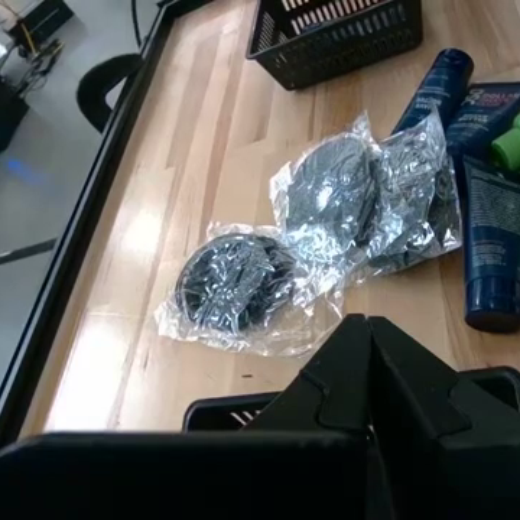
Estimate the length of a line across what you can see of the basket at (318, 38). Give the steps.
Actual size: about 14.8 cm
Opposite edges: (250, 44), (418, 44)
Size in the image = 418 - 250 = 168 px
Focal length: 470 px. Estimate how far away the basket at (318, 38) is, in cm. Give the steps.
Depth = focal length * actual size / size in the image = 470 * 14.8 / 168 = 41.4 cm
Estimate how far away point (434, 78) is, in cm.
32.7
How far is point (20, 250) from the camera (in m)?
2.303
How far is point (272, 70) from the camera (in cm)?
41.0
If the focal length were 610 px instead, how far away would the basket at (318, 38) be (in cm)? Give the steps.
Depth = focal length * actual size / size in the image = 610 * 14.8 / 168 = 53.7 cm
